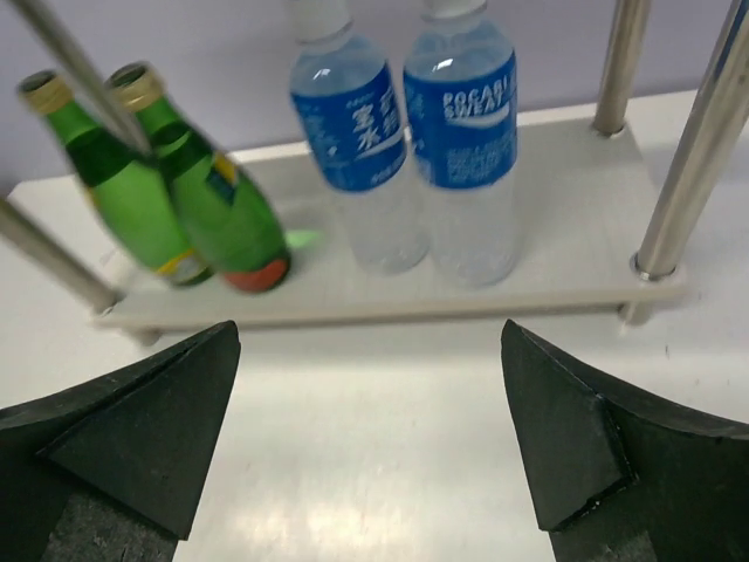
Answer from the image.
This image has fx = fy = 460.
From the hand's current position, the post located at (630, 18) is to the right.
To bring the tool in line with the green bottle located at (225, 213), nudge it left.
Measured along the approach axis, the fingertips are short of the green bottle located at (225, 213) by 159 mm.
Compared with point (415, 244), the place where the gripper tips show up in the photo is lower.
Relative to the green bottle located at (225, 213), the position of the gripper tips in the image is lower.
